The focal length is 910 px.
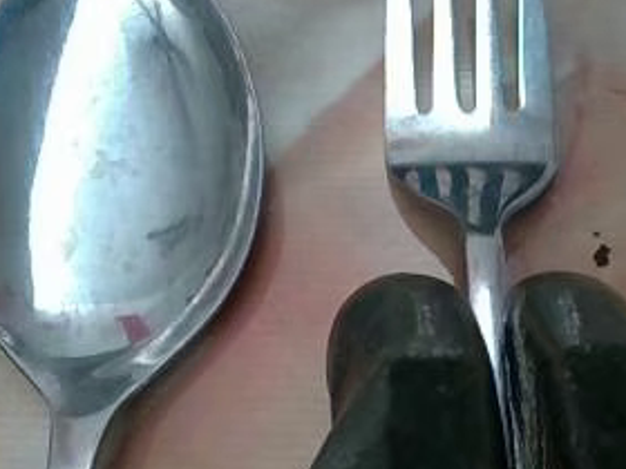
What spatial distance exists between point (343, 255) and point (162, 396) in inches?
1.08

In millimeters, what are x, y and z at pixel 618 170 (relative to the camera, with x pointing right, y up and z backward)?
(40, 8, -116)

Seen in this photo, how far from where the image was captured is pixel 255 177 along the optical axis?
0.355ft

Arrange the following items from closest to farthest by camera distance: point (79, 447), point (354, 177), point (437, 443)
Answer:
point (437, 443)
point (79, 447)
point (354, 177)

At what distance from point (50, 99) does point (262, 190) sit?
28 mm

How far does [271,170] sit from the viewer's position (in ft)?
0.389

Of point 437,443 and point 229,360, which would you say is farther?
point 229,360

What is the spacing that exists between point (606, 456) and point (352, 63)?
0.080m

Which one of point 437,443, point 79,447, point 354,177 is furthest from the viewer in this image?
point 354,177

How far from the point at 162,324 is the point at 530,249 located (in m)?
0.045

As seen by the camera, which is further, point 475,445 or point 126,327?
point 126,327

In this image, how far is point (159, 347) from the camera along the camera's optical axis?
98 millimetres

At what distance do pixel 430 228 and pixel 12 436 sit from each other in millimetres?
56

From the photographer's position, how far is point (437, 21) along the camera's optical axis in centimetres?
12.0

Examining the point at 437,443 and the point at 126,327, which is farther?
the point at 126,327

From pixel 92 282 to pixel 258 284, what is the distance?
19 mm

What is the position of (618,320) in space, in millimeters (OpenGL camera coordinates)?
(30, -9, -87)

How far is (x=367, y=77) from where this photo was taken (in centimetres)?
12.6

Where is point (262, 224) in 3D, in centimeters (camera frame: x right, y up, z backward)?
(-0.6, 0.1, -11.4)

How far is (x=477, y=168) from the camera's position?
0.356 feet

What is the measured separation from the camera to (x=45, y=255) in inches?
4.07

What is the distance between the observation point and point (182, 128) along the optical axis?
0.110 m

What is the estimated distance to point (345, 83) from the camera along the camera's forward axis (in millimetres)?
127
